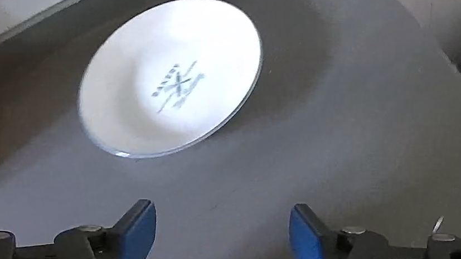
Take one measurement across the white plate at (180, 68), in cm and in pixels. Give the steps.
Physical size ≈ 17.6 cm
Edges: (82, 121), (257, 33)
Size in the image = √((257 - 82)² + (121 - 33)²) = 196 px
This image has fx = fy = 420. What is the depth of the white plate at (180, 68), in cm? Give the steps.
Distance = focal length × physical size / size in the image = 420 × 17.6 / 196 = 37.7 cm
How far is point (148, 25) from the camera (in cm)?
41.9
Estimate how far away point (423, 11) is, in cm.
63.4
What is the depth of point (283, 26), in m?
0.402
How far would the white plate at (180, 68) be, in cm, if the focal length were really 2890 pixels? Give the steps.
Distance = focal length × physical size / size in the image = 2890 × 17.6 / 196 = 259.5 cm
